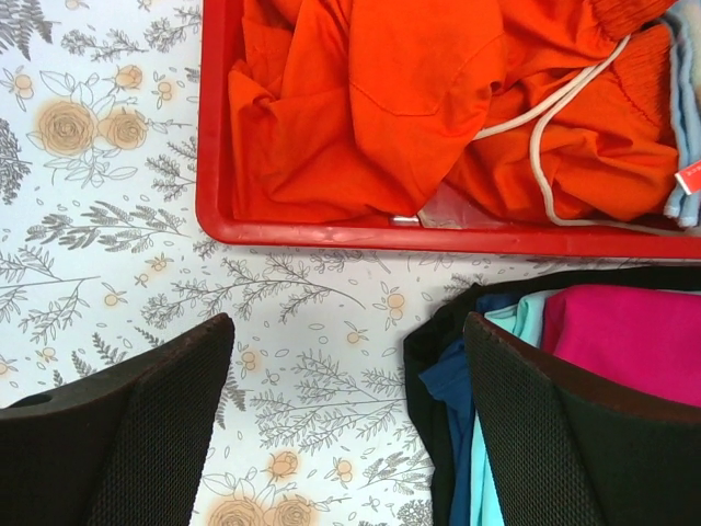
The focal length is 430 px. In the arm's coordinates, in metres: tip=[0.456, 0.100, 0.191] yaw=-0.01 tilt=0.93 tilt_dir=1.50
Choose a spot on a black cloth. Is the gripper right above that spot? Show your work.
Black cloth: pixel (427, 342)
Spot straight below the gripper: (329, 306)
Offset right in the image ≈ 0.070 m
Offset up in the image ≈ -0.025 m
Image right, in the arm's axes = (cos(yaw), sin(yaw)) = (cos(-0.01), sin(-0.01)) = (1.000, -0.010)
Image up, in the arm's axes = (-sin(yaw), cos(yaw)) = (0.010, 1.000)
Move = offset right × image right + offset up × image up = 0.070 × (1.000, -0.010) + (-0.025) × (0.010, 1.000) = (0.070, -0.026) m
Target = tip + move = (0.456, 0.100) + (0.070, -0.026) = (0.526, 0.074) m
Length of the move = √(0.070² + (-0.026)²) = 0.075 m
Lined up (within 0.02 m)? 0.075 ≥ 0.02, so no
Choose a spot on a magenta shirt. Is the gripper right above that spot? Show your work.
Magenta shirt: pixel (636, 336)
Spot straight below the gripper: (329, 306)
Offset right in the image ≈ 0.192 m
Offset up in the image ≈ -0.017 m
Image right, in the arm's axes = (cos(yaw), sin(yaw)) = (cos(-0.01), sin(-0.01)) = (1.000, -0.010)
Image up, in the arm's axes = (-sin(yaw), cos(yaw)) = (0.010, 1.000)
Move = offset right × image right + offset up × image up = 0.192 × (1.000, -0.010) + (-0.017) × (0.010, 1.000) = (0.192, -0.019) m
Target = tip + move = (0.456, 0.100) + (0.192, -0.019) = (0.648, 0.081) m
Length of the move = √(0.192² + (-0.019)²) = 0.193 m
Lined up (within 0.02 m)? 0.193 ≥ 0.02, so no
